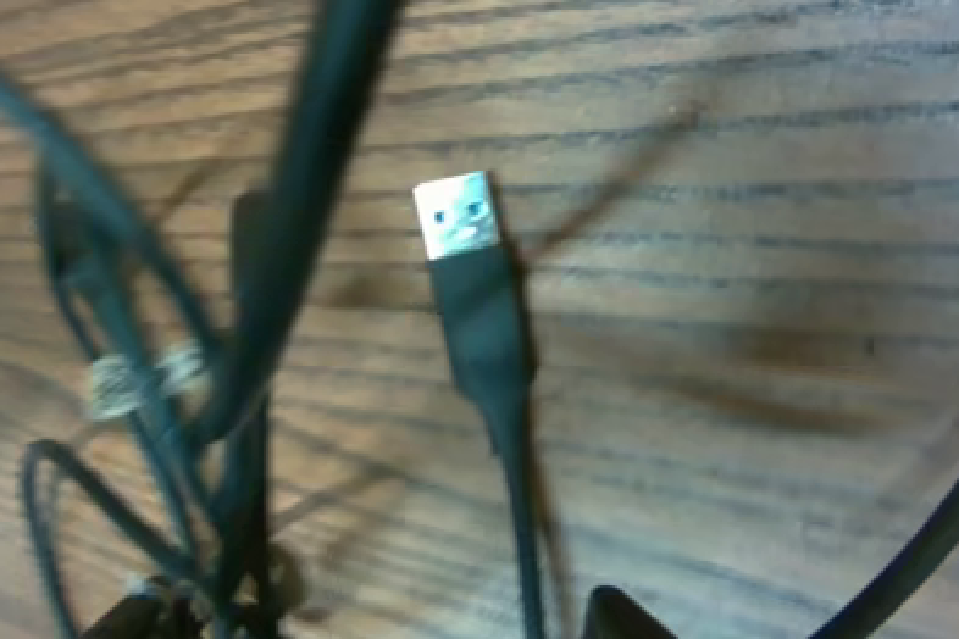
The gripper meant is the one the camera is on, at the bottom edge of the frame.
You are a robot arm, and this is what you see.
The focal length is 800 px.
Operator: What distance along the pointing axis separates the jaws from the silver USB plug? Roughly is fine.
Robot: Along the gripper's pointing direction, the silver USB plug lies ahead of the fingertips by 7 cm.
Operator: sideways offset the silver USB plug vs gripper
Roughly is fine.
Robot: The left-right offset of the silver USB plug with respect to the end effector is 1 cm right.
